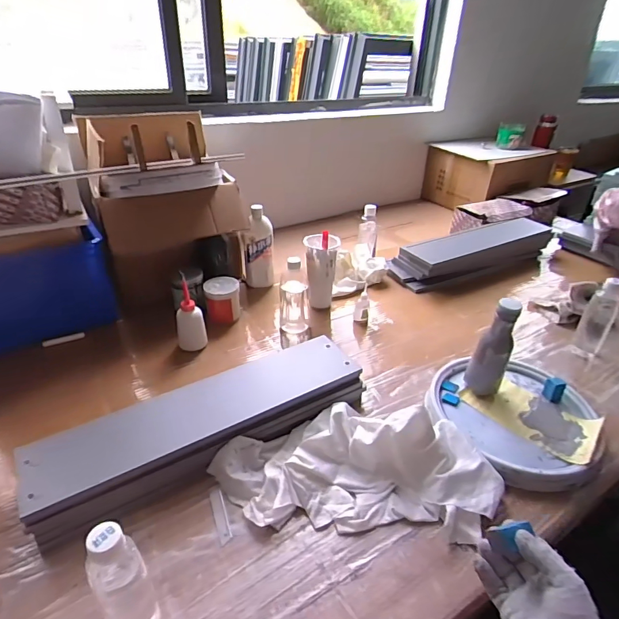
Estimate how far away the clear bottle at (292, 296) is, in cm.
101.1
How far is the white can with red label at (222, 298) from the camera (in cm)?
104.9
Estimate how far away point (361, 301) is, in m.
1.067
